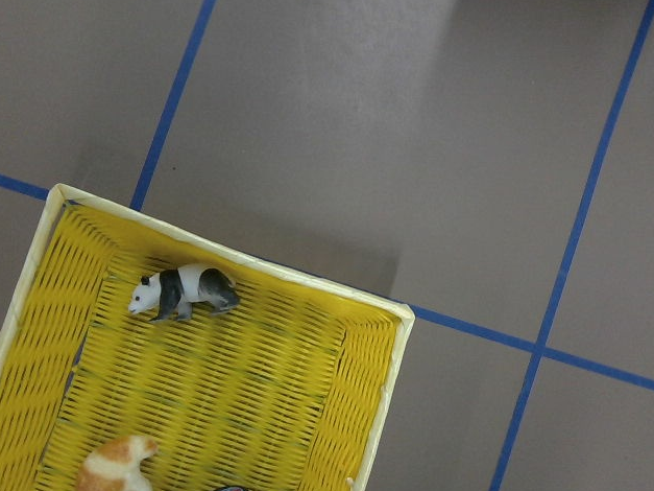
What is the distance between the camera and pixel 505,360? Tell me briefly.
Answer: The camera is 0.464 m from pixel 505,360.
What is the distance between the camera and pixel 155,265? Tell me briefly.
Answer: The camera is 0.418 m from pixel 155,265.
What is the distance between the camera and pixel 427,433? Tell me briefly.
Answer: The camera is 0.454 m from pixel 427,433.
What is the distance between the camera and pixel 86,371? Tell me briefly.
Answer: The camera is 0.407 m from pixel 86,371.
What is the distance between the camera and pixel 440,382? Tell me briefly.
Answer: The camera is 0.456 m from pixel 440,382.
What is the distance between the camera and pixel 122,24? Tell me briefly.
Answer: The camera is 0.419 m from pixel 122,24.
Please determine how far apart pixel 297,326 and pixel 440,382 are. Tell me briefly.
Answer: 0.148 m
